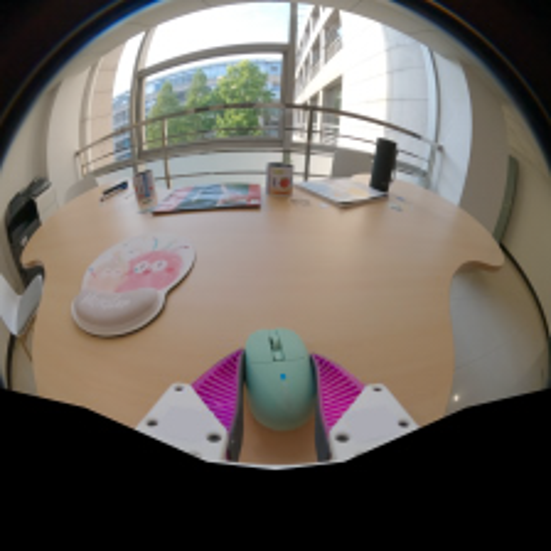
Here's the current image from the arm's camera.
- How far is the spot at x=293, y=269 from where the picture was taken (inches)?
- 12.5 in
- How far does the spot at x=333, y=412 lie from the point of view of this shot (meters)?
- 0.081 m
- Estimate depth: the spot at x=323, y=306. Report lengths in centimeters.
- 26.3 cm
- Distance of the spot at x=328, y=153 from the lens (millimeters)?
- 1650 mm
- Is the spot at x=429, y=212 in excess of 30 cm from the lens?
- Yes
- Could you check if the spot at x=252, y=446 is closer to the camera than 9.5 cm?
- No
